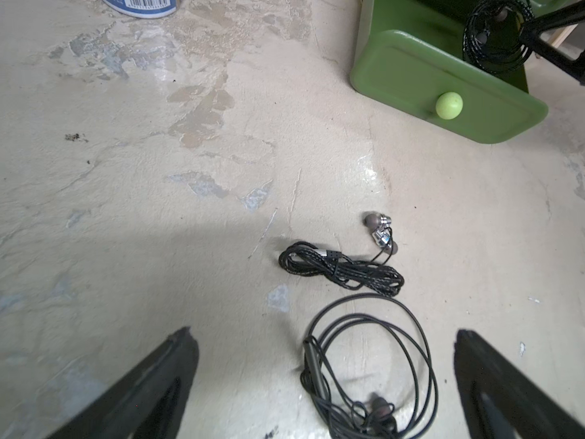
Relative to the camera, the round knob at pixel (450,101) sits at a depth of 0.253 metres.
Measured in the wrist cam image, the round knob at pixel (450,101)'s vertical distance from the end effector's aim line is 0.043 metres up.
With the gripper as reference, the round knob at pixel (450,101) sits to the right.
